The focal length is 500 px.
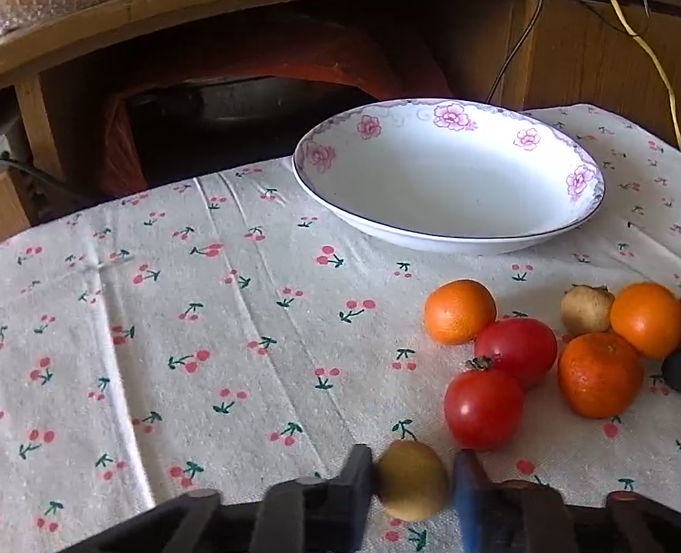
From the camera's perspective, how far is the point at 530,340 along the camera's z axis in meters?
0.180

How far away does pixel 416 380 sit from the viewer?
7.67 inches

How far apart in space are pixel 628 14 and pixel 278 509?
1.640ft

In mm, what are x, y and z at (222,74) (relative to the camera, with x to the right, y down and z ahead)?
(-101, -167, 381)

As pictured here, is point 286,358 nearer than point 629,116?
Yes

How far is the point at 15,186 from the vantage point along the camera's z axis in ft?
0.907

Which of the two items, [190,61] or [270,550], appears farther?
[190,61]

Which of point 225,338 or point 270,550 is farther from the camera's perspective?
point 225,338

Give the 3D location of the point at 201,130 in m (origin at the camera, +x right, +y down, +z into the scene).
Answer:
(-0.129, -0.135, 0.432)

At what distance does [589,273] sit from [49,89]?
380 mm

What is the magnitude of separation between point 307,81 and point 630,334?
1.138 feet

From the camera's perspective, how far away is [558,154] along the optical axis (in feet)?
0.993

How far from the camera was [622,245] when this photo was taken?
263 millimetres

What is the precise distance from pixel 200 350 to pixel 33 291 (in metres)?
0.124

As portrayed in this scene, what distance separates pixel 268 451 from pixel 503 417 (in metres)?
0.084

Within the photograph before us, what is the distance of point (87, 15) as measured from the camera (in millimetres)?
252

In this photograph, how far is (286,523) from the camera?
0.081 m

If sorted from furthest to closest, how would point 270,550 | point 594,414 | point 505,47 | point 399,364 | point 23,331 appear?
point 505,47
point 23,331
point 399,364
point 594,414
point 270,550

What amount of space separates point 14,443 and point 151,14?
0.253 m

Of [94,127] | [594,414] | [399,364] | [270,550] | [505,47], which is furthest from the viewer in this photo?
[505,47]

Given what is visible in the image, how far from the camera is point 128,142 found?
1.191 ft

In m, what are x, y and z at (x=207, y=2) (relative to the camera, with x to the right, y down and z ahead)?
(-0.092, -0.180, 0.283)

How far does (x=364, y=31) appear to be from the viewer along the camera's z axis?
0.480m
